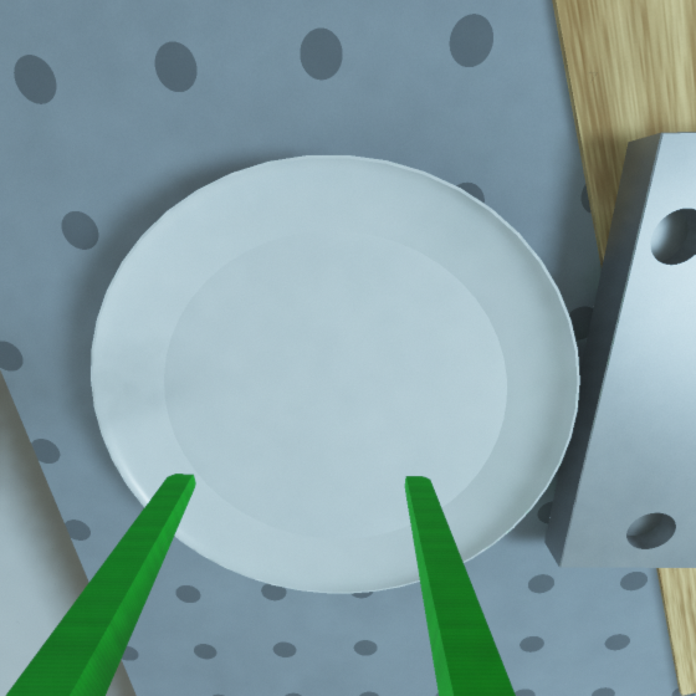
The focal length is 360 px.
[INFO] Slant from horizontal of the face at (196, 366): 0 degrees
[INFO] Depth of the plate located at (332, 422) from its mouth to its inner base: 1.3cm
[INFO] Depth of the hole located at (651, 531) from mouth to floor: 0.8cm
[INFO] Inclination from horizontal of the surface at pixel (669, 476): 0 degrees
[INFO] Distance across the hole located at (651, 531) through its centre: 2.4cm
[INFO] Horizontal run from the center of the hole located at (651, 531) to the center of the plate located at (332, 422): 17.2cm
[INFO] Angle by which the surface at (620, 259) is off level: 90 degrees
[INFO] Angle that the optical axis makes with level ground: 71 degrees
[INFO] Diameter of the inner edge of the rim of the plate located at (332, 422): 22.1cm
